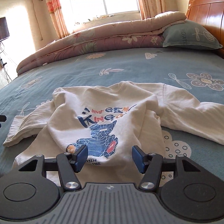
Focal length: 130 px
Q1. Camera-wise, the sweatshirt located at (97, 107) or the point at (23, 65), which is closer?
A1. The sweatshirt located at (97, 107)

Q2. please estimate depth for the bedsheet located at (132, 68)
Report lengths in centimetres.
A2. Approximately 53.0 centimetres

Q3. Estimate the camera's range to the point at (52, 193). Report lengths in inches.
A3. Approximately 1.8 inches

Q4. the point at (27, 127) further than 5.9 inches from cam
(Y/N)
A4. Y

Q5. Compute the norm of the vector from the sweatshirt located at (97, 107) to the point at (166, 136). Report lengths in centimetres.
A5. Approximately 18.8 centimetres

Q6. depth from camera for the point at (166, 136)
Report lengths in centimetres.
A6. Approximately 23.7 centimetres

